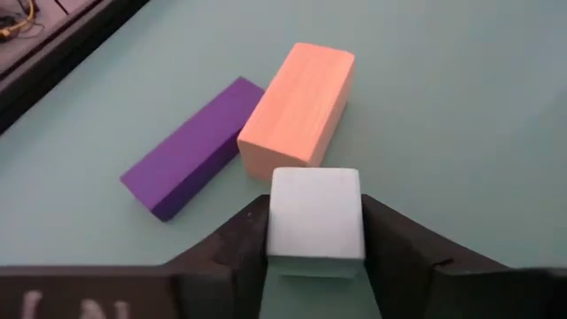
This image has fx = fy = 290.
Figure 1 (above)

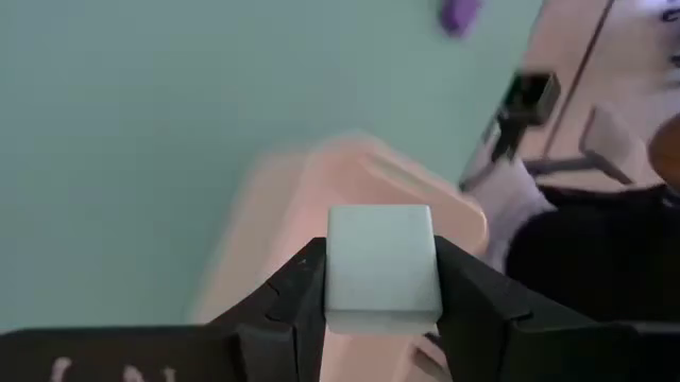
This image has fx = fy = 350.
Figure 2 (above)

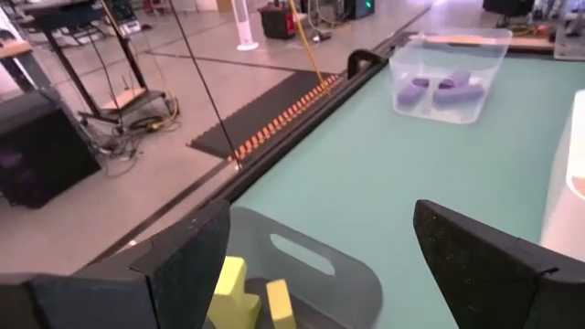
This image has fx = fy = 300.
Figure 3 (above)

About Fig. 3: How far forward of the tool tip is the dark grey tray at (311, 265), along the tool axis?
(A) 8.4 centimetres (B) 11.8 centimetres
A
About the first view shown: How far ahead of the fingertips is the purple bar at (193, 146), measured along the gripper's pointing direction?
2.4 centimetres
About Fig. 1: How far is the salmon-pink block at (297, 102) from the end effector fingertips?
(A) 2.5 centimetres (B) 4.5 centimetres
B
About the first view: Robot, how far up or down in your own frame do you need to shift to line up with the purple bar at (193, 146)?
1.9 centimetres up
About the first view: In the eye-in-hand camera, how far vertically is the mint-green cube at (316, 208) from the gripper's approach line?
0.9 centimetres up
